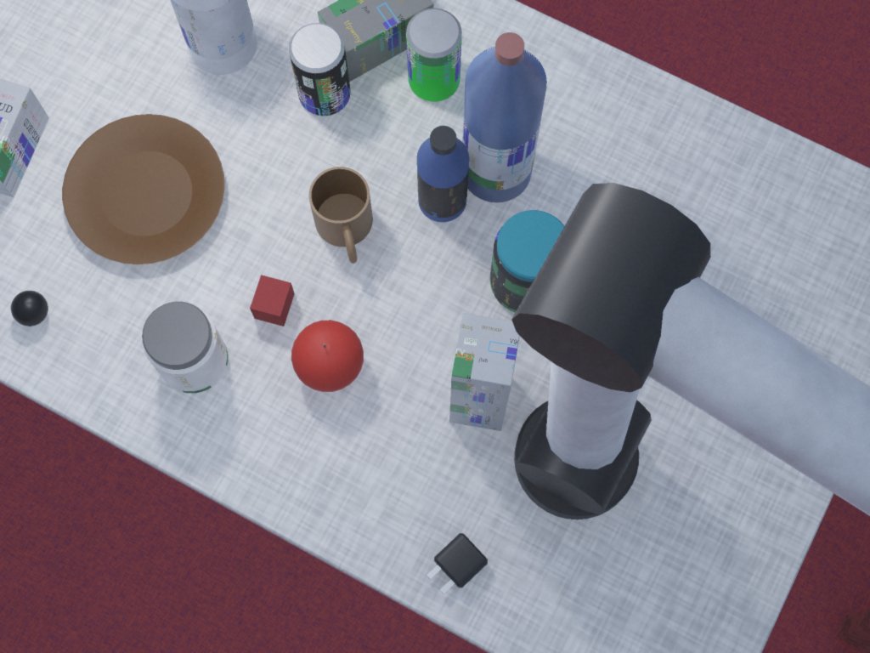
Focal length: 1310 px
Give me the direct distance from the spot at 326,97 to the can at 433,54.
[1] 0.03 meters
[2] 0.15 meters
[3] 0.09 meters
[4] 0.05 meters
2
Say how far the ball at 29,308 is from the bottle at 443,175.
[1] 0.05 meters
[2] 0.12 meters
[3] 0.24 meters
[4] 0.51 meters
4
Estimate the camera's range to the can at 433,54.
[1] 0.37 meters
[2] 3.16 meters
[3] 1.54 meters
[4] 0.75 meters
3
